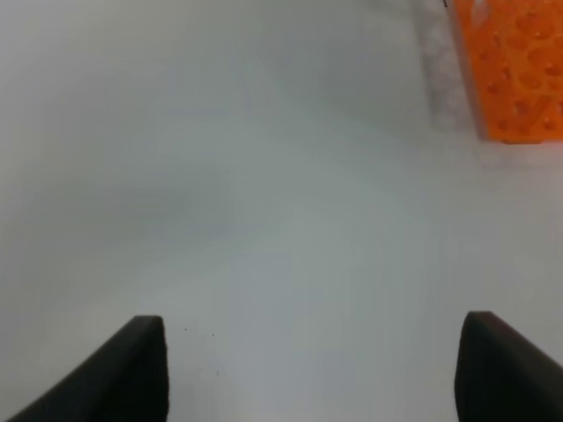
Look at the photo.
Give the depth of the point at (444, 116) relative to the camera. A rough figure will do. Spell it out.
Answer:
forty-six centimetres
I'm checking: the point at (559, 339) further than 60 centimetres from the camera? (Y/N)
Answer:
N
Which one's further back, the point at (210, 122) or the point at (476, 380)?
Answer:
the point at (210, 122)
